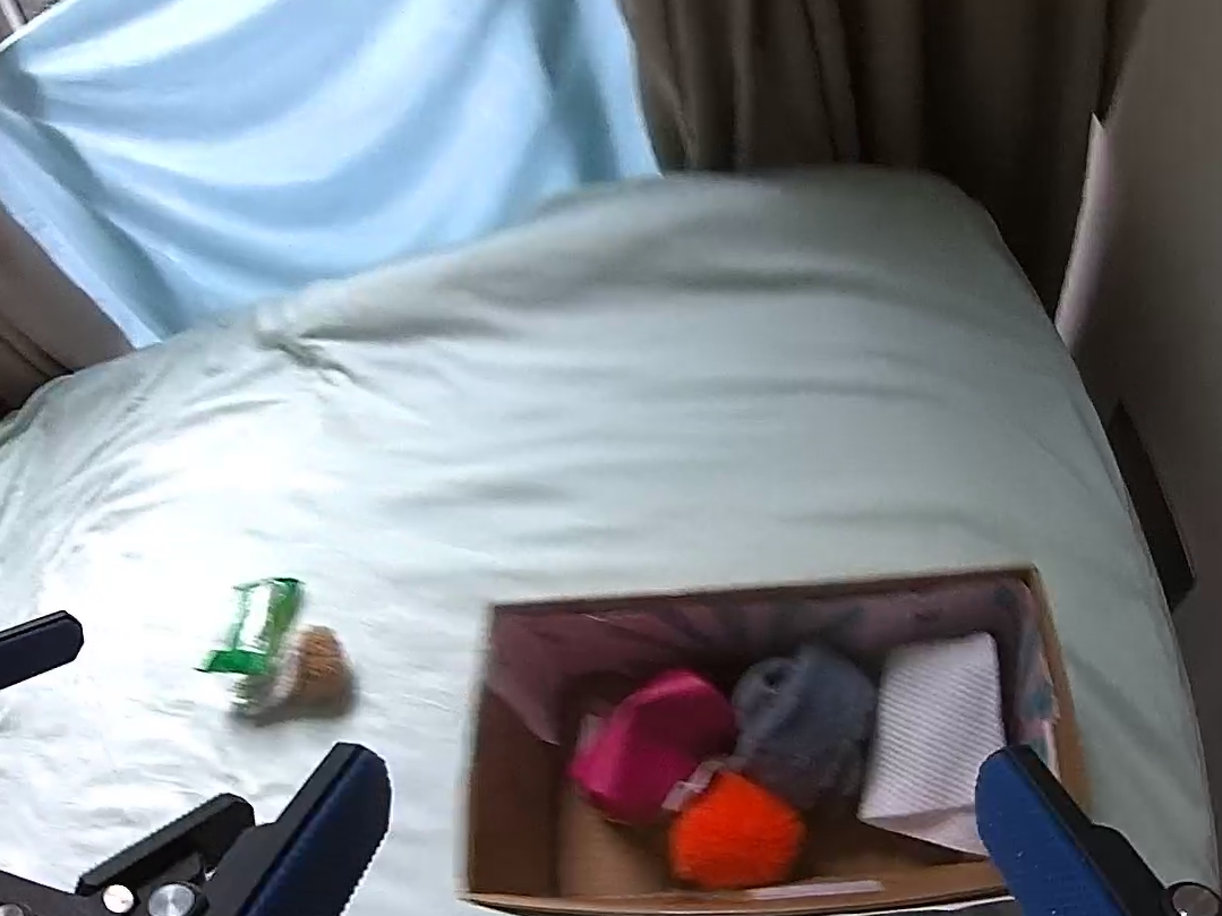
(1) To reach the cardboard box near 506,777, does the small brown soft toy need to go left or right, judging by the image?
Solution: right
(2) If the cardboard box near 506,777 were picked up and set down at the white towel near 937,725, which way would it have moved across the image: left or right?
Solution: right
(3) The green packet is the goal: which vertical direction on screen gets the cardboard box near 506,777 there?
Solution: up
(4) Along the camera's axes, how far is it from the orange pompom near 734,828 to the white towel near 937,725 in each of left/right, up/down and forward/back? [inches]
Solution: right 4.3, up 2.0, forward 0.2
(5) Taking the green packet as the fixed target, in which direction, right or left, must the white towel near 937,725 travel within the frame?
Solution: left
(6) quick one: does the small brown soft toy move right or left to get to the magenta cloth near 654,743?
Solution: right
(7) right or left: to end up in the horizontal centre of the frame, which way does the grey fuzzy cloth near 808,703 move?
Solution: left
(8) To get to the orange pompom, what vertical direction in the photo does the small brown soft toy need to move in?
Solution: down
